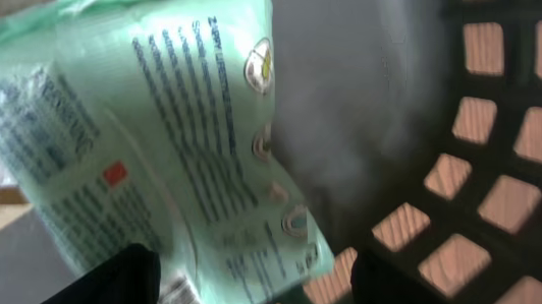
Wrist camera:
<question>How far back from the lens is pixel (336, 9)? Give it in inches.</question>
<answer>4.5</answer>
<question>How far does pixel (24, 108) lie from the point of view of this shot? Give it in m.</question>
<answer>0.061</answer>
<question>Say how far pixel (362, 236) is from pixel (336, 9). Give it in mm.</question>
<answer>91</answer>
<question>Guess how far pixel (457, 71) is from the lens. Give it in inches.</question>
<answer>5.2</answer>
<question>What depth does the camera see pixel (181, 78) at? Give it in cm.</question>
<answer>7.5</answer>
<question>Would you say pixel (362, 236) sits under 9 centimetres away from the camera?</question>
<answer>Nope</answer>
